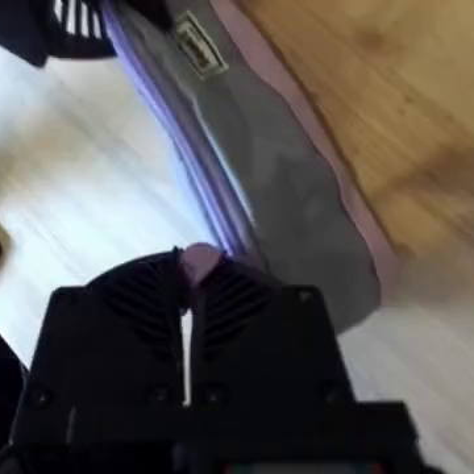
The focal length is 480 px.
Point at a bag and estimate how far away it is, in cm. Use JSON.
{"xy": [265, 178], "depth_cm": 22.6}
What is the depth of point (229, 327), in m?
0.142
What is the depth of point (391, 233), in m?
0.276
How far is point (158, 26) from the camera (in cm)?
24.6
